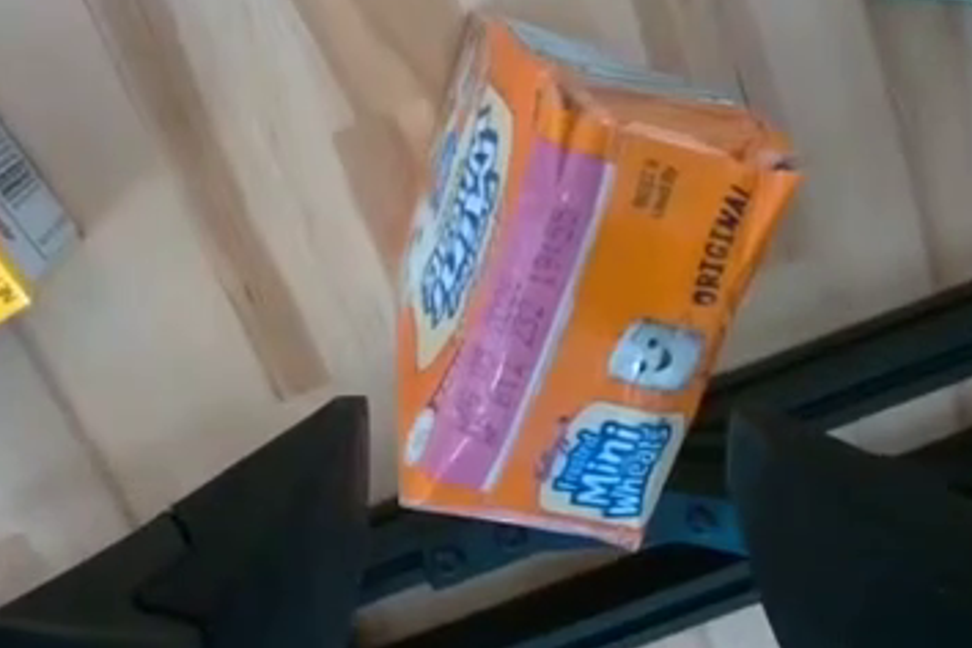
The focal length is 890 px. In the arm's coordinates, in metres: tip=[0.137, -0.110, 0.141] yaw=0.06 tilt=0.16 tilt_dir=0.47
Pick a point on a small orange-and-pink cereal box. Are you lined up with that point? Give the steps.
Small orange-and-pink cereal box: at (588, 275)
Spot straight below the gripper: (521, 377)
Error right in the image ≈ 0.009 m
Error up in the image ≈ 0.015 m
Image right, in the arm's axes = (cos(yaw), sin(yaw)) = (cos(0.06), sin(0.06)) = (0.998, 0.060)
Image up, in the arm's axes = (-sin(yaw), cos(yaw)) = (-0.060, 0.998)
Move = error right · image right + error up · image up = 0.009 · (0.998, 0.060) + 0.015 · (-0.060, 0.998) = (0.008, 0.016) m
New position = tip + move = (0.137, -0.110) + (0.008, 0.016) = (0.145, -0.094) m
Length of the move = √(0.008² + 0.016²) = 0.018 m
Lined up (within 0.02 m)? 0.018 < 0.02, so yes
